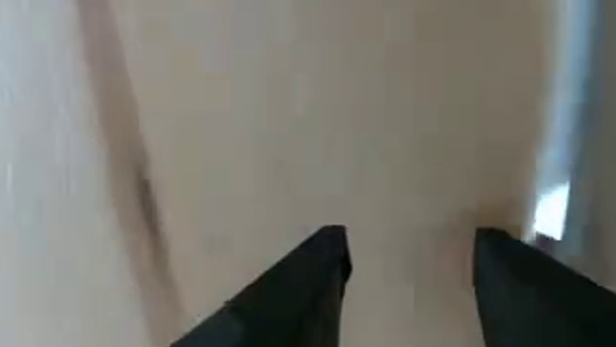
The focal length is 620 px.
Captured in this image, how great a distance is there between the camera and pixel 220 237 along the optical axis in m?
0.135

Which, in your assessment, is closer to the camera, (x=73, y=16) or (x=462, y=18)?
(x=462, y=18)

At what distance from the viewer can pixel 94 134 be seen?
0.465 ft

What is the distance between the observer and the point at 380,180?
126 mm

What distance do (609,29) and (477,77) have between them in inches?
1.04

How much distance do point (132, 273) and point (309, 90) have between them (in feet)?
0.186

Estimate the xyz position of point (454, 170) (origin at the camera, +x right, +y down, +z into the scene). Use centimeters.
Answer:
(3.0, -0.1, 12.2)

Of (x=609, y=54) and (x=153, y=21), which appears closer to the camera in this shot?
(x=609, y=54)

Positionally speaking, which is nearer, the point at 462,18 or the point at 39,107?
the point at 462,18

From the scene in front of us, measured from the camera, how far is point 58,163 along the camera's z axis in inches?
5.68

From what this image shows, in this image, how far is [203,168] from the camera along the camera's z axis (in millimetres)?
136

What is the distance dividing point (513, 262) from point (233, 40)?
0.076m

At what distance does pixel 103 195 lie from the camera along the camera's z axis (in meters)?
0.142

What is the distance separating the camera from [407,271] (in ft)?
0.412

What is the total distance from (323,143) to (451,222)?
31 millimetres

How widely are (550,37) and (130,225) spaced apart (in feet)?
0.319

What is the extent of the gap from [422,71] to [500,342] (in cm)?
5.6

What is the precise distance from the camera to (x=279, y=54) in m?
0.130

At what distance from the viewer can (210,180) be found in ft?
0.444

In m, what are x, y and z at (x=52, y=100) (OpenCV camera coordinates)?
(-0.058, -0.017, 0.144)

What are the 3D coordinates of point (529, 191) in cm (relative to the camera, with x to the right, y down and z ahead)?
(4.4, 0.4, 11.9)
